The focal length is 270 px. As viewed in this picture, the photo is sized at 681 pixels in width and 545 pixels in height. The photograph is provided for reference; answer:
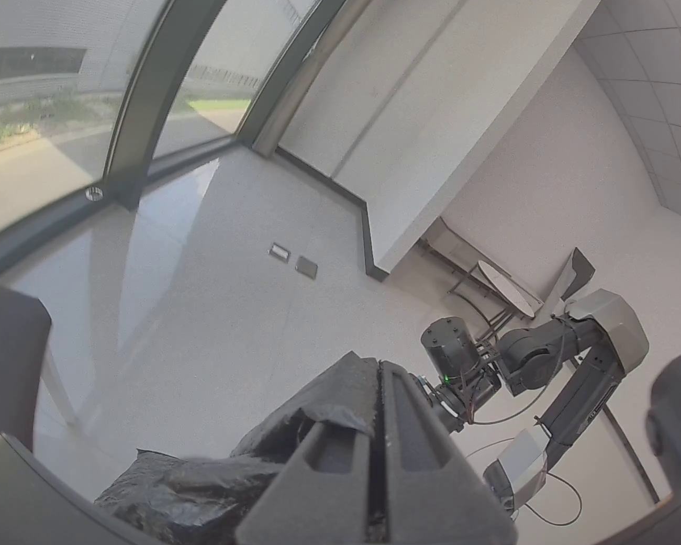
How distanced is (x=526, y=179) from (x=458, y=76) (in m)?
1.394

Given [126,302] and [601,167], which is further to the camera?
[601,167]

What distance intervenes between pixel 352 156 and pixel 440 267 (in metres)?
1.553

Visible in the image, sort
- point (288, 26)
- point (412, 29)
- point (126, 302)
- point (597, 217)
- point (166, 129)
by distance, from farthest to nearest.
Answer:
point (597, 217), point (412, 29), point (288, 26), point (166, 129), point (126, 302)

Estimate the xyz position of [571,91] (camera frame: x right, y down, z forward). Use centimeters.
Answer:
(256.0, -192.2, 189.8)

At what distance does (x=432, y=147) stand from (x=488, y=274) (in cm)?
116.3

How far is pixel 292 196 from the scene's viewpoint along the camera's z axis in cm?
203.4

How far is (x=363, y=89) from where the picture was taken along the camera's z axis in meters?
2.147

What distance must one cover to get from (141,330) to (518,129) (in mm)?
3307

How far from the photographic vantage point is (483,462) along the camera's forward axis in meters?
1.081

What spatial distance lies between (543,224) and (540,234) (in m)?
0.127

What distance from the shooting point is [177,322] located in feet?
2.714

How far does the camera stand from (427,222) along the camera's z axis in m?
1.589

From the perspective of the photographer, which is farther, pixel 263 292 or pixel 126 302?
pixel 263 292

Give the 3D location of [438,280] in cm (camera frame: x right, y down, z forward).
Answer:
(96.8, 9.5, 258.1)

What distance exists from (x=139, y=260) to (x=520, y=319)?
4.008m

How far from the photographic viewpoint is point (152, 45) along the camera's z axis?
2.006ft

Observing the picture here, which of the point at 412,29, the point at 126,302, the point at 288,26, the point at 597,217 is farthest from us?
the point at 597,217

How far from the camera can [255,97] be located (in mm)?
1950

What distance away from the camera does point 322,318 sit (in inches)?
50.03

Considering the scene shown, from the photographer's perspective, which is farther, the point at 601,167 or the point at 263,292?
the point at 601,167

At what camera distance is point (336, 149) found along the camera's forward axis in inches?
98.06

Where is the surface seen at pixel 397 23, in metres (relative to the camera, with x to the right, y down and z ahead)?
(0.473, -2.248, 1.772)
